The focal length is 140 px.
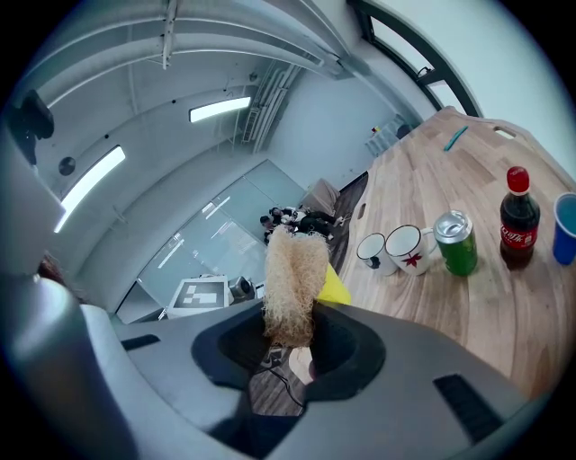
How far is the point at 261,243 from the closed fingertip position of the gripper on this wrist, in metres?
2.911

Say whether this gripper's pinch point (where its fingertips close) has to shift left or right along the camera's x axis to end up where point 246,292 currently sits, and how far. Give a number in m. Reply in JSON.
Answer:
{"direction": "left", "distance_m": 0.050}

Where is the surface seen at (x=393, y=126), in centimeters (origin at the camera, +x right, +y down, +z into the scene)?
(155.4, -159.3, 144.5)

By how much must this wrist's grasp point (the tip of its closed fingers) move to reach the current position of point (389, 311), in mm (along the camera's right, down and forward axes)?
(218, 117, 122)

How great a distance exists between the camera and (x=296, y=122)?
9.105ft

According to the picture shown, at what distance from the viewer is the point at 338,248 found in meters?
2.001

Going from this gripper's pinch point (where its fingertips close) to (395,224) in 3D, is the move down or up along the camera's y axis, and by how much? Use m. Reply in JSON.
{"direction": "up", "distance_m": 0.078}

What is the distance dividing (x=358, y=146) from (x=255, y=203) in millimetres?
2684

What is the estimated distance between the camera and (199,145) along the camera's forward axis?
233.1 cm

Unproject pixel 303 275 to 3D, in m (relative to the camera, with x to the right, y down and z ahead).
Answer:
(0.010, 0.032, 0.098)

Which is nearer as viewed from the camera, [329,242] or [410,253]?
[410,253]

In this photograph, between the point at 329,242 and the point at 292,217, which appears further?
the point at 292,217

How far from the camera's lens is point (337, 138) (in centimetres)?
261.7

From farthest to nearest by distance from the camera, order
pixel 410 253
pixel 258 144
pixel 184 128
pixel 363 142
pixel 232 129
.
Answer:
pixel 258 144, pixel 232 129, pixel 363 142, pixel 184 128, pixel 410 253

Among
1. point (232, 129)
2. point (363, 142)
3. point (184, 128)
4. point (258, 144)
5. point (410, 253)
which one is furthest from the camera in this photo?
point (258, 144)

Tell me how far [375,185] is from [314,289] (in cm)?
78.5

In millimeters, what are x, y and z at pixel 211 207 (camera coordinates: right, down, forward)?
(-1695, -516, 2692)

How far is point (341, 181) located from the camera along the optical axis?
11.011 ft

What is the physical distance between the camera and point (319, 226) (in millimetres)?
2531

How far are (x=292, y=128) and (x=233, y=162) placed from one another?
1713 millimetres

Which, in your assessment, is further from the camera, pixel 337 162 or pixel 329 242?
pixel 337 162

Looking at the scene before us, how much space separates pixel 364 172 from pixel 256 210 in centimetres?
270.7

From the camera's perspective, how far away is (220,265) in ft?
8.183

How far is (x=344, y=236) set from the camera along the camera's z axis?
2.090m

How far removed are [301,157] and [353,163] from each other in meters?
1.340

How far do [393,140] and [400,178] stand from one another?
1888 mm

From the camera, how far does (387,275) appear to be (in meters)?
0.291
